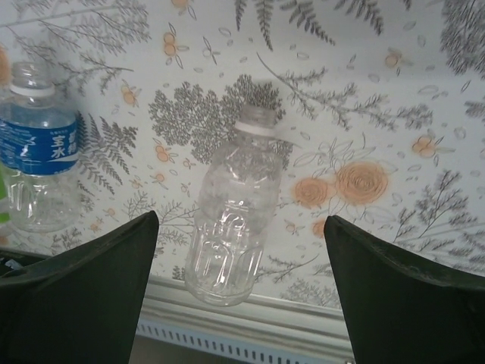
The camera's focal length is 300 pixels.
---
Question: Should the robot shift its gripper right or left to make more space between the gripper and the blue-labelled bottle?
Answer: right

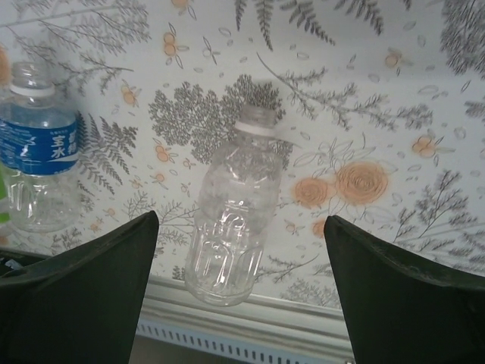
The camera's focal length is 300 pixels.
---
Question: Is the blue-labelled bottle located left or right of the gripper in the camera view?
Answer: left

